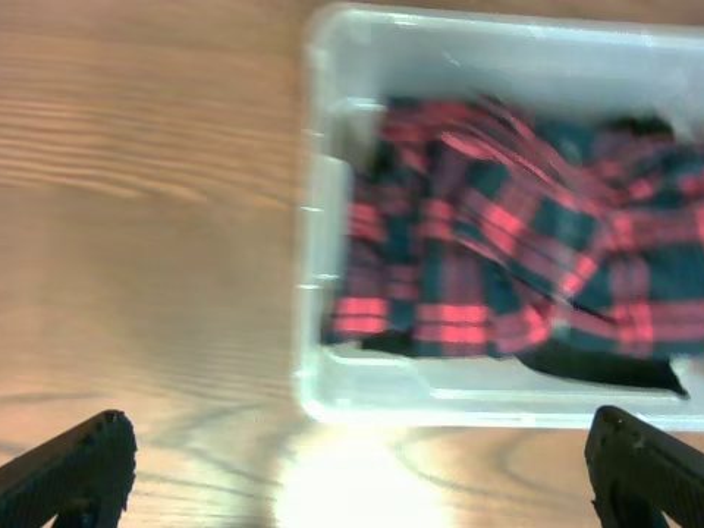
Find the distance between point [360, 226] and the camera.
Depth: 367 mm.
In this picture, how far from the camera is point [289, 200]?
It's roughly 452 mm from the lens.
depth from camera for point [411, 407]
Roughly 340 mm from the viewpoint.
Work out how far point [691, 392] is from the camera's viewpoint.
The camera is 388 mm from point [691, 392].
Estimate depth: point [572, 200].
It's roughly 354 mm from the lens.
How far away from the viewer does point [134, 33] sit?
Roughly 450 mm.
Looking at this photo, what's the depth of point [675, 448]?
Looks like 72 mm.
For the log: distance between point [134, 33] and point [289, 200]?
Estimated: 218 mm.
